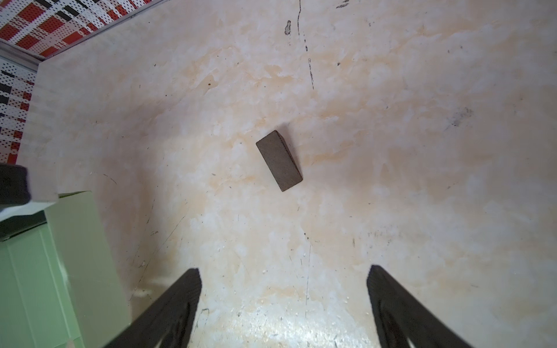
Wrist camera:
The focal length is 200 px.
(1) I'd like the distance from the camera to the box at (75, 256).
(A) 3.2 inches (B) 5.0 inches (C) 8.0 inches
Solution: (C)
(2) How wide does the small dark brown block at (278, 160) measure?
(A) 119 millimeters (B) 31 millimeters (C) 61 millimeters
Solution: (B)
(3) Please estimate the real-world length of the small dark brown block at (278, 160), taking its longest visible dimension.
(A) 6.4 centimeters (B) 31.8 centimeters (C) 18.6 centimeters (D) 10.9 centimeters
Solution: (A)
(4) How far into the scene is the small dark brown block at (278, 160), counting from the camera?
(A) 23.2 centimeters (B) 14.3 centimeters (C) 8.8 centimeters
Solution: (A)
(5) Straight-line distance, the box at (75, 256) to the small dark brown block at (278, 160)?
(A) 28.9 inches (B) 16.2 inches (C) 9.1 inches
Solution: (C)
